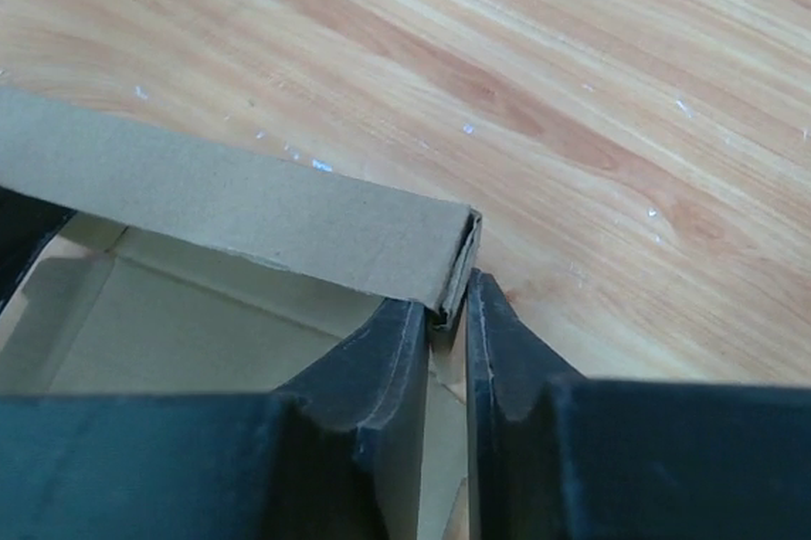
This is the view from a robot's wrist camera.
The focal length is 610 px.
Input: Estimate how far the brown paper box @ (251, 254) sits to the left or right of the gripper tips. A rough figure will do.
Output: Left: 3 centimeters
